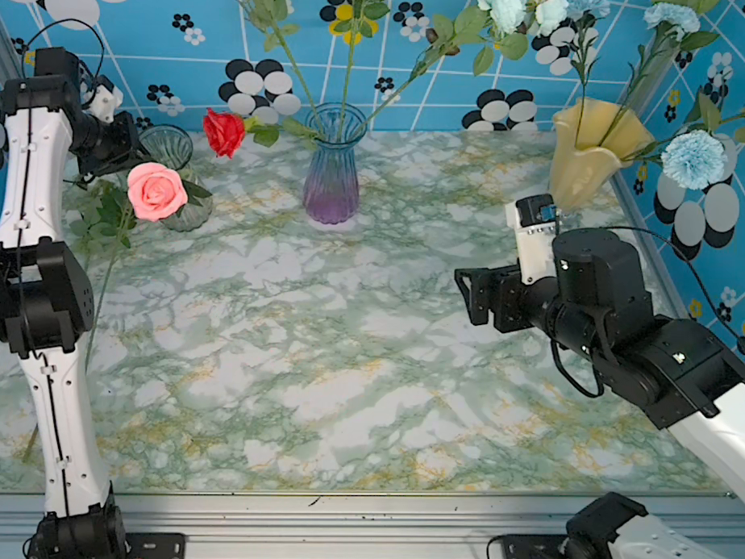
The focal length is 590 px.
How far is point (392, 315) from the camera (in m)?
0.98
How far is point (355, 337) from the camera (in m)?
0.96
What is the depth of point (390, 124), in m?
1.24
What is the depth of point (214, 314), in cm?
98.1
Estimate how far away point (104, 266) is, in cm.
102.3
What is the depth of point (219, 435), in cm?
85.8
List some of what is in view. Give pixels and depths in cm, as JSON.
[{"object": "yellow fluted glass vase", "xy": [590, 139], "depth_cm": 100.1}, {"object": "red rose stem", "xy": [269, 134], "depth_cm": 88.4}, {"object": "white blue flower bunch", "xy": [502, 14], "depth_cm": 75.2}, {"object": "pink and blue flower bunch", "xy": [692, 139], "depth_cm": 74.2}, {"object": "purple blue glass vase", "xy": [333, 181], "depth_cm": 107.7}]
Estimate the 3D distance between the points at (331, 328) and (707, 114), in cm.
59.7
